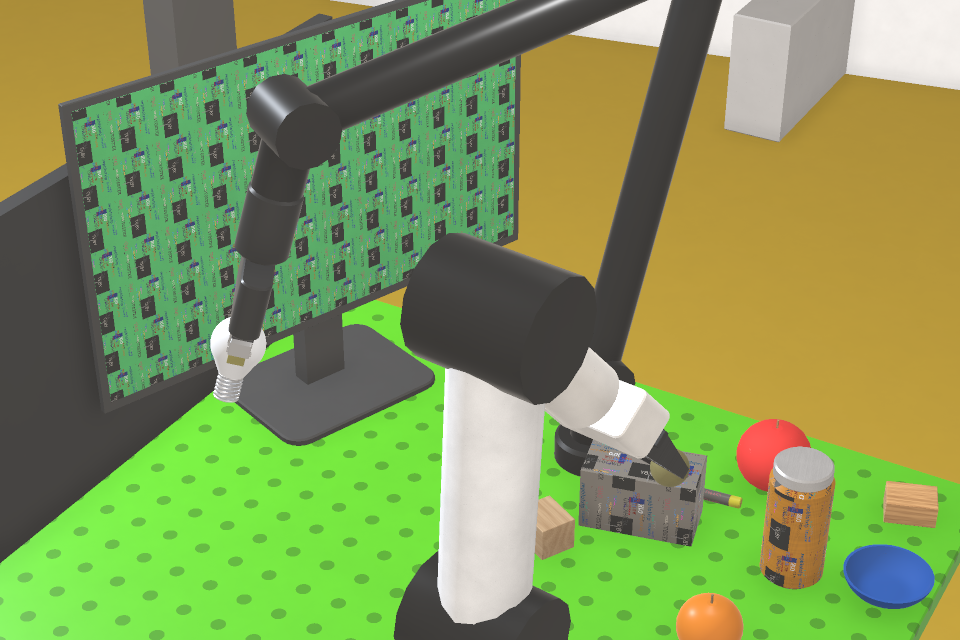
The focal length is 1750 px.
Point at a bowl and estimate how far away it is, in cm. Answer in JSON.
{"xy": [888, 576], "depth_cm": 182.9}
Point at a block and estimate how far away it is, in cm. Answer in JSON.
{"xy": [553, 529], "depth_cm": 184.2}
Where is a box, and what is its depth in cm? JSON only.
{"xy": [638, 497], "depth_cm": 186.0}
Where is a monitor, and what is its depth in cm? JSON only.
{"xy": [351, 233], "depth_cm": 204.1}
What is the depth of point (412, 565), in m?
1.848
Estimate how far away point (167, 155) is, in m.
1.822
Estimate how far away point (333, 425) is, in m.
2.043
